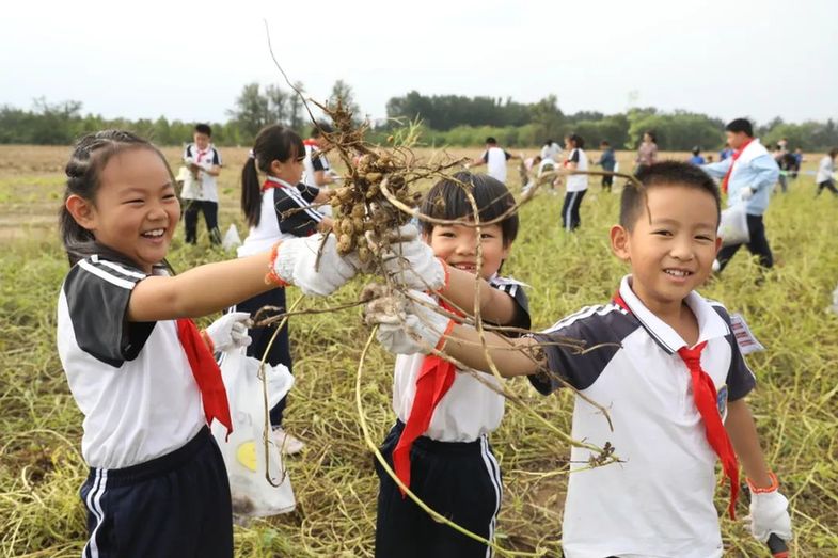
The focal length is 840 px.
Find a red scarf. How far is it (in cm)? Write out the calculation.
Location: (708, 413)
Endpoints: (618, 291), (736, 517)
Size in pixels = sqrt((736 - 618)^2 + (517 - 291)^2) = 255 px
Real size ≈ 39.3 cm
Depth = focal length * real size / size in pixels = 840 * 39.3 / 255 = 129.5 cm
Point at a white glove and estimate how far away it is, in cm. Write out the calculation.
Location: (407, 321)
Endpoints: (364, 309), (445, 333)
Size in pixels = sqrt((445 - 364)^2 + (333 - 309)^2) = 84 px
Real size ≈ 11.4 cm
Depth = focal length * real size / size in pixels = 840 * 11.4 / 84 = 114.0 cm
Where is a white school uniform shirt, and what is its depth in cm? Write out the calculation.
Location: (123, 369)
Endpoints: (82, 260), (155, 457)
Size in pixels = sqrt((155 - 82)^2 + (457 - 260)^2) = 210 px
Real size ≈ 32.7 cm
Depth = focal length * real size / size in pixels = 840 * 32.7 / 210 = 130.8 cm
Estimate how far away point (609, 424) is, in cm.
133.3
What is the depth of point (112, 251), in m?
1.312
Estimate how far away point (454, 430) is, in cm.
146.0
